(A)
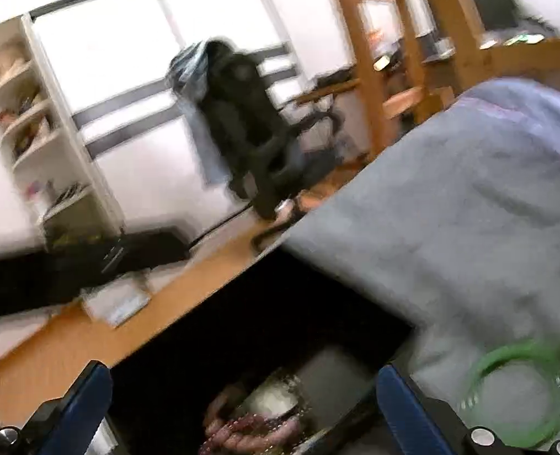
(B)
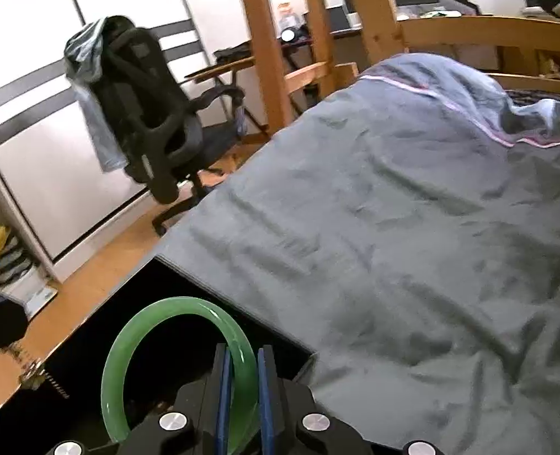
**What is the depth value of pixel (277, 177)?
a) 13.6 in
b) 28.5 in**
a

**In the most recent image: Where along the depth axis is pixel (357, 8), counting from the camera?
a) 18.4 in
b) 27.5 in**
b

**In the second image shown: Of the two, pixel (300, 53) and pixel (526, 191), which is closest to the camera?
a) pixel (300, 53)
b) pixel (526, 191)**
b

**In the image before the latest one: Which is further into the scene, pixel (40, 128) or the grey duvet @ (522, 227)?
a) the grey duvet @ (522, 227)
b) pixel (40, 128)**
b

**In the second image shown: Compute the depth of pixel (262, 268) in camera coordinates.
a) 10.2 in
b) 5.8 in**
a

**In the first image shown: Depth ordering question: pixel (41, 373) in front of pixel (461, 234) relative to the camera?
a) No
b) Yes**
a

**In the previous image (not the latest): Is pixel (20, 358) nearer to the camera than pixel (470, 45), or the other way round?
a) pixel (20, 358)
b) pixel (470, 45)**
b

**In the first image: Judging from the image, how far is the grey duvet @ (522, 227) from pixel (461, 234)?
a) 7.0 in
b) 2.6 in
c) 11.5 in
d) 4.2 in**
b

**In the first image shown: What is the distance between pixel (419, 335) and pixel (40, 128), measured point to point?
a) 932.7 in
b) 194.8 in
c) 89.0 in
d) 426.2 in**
c

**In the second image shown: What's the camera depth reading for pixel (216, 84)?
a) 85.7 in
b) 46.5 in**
a

